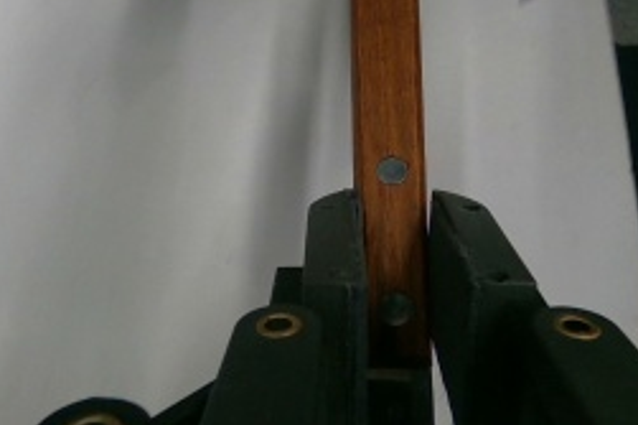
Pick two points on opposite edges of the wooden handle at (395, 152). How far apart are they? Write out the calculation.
True span ≈ 1.2 cm
Edges: (353, 154), (422, 152)
Span in pixels = √((422 - 353)² + (154 - 152)²) = 69 px
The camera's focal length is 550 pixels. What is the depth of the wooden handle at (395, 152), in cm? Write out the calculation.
Depth = focal length × true span / span in pixels = 550 × 1.2 / 69 = 9.6 cm
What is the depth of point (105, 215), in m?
0.168
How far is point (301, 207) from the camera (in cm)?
17.4
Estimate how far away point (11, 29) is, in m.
0.190
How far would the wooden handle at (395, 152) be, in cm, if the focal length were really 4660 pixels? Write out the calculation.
Depth = focal length × true span / span in pixels = 4660 × 1.2 / 69 = 81.0 cm
